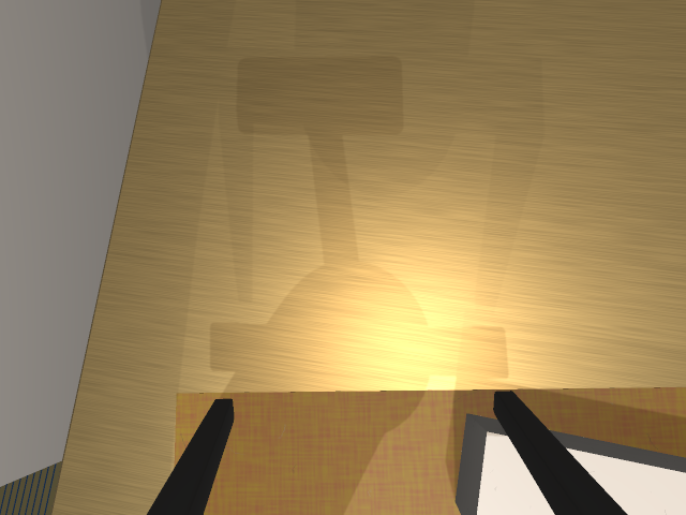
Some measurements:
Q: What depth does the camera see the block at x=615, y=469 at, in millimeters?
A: About 144 millimeters from the camera.
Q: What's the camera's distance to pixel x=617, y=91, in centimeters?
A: Close to 19.8 centimeters.
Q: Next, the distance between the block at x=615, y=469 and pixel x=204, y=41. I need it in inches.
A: 9.7 inches
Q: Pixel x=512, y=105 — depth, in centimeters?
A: The camera is 20.0 centimeters from pixel x=512, y=105.
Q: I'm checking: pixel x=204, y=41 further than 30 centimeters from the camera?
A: no
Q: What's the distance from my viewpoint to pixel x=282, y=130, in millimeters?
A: Looks like 206 millimeters.
